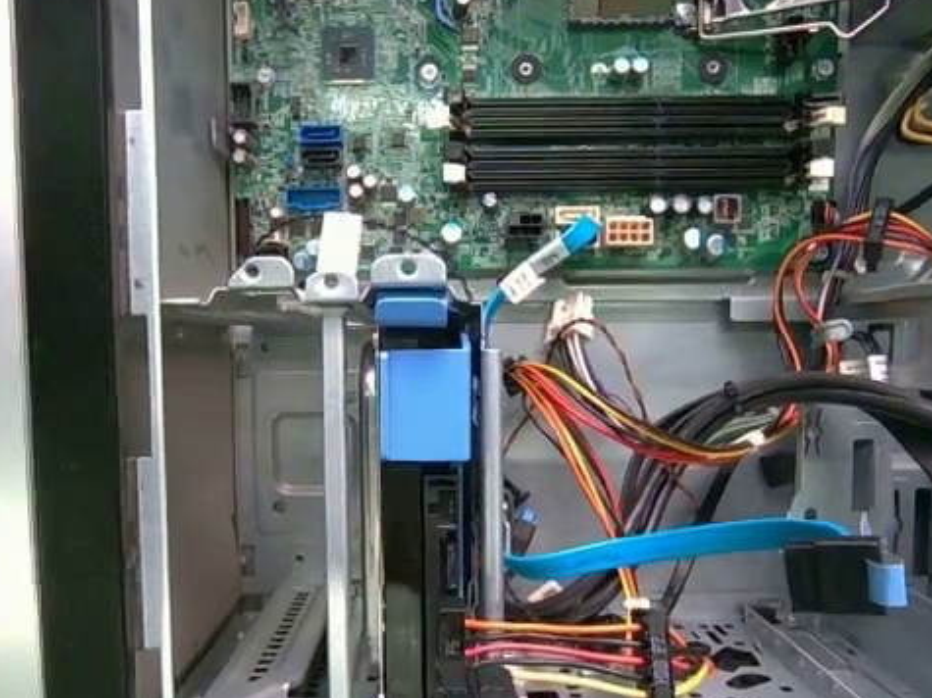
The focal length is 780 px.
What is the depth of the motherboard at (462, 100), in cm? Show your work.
True size ≈ 23.4 cm
Edges: (232, 100), (825, 100)
Size in the image = 825 - 232 = 593 px
Distance from the camera = focal length * true size / size in the image = 780 * 23.4 / 593 = 30.8 cm
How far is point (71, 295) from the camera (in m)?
0.167
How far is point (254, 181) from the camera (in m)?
0.319
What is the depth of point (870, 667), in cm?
28.4
